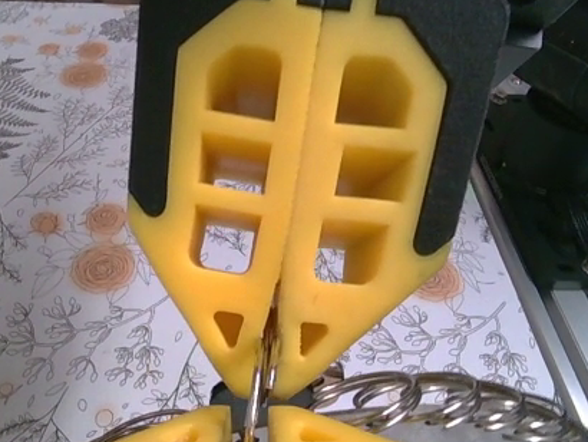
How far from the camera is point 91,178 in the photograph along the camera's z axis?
38.6 centimetres

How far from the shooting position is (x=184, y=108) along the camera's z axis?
81 millimetres

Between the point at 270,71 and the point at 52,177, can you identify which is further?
the point at 52,177

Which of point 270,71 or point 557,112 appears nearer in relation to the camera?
point 270,71

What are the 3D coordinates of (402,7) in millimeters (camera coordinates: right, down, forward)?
(15, -30, 80)

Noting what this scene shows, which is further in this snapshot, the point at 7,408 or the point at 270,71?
the point at 7,408

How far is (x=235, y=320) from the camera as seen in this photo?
0.091m

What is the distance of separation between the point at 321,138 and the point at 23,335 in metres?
0.273

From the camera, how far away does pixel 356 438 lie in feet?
0.255

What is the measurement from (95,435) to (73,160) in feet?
0.691

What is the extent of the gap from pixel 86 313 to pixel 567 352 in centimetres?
27.6

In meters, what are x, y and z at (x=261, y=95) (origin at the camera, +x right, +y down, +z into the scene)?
(-0.005, -0.020, 0.090)

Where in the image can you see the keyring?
(465, 401)

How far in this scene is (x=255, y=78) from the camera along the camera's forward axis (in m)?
0.087

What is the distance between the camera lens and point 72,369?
0.939 ft

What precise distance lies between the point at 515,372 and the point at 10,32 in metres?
0.510

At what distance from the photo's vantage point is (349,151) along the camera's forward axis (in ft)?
0.281

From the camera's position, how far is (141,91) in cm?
8.0
